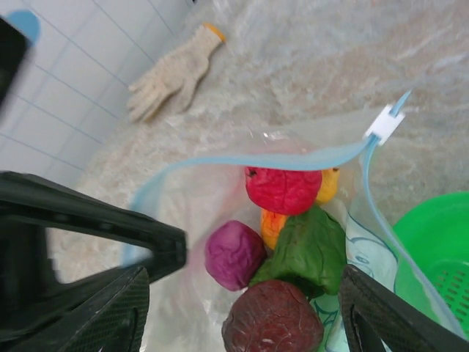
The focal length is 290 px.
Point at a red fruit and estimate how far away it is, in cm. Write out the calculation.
Pixel: (283, 192)
Edge pixels: (246, 189), (316, 194)
Span in pixels = √((316 - 246)² + (194 - 189)²) = 70 px
Physical span ≈ 6.5 cm
Distance = focal length × physical span / span in pixels = 290 × 6.5 / 70 = 26.9 cm
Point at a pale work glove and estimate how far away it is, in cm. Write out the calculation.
Pixel: (176, 73)
Edge pixels: (132, 120), (224, 38)
Span in pixels = √((224 - 132)² + (120 - 38)²) = 123 px
Physical span ≈ 23.4 cm
Distance = focal length × physical span / span in pixels = 290 × 23.4 / 123 = 55.2 cm
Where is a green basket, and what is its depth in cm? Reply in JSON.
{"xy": [432, 231], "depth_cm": 23.2}
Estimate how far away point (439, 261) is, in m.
0.280
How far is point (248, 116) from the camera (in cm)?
44.9
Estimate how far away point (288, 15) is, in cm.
49.1
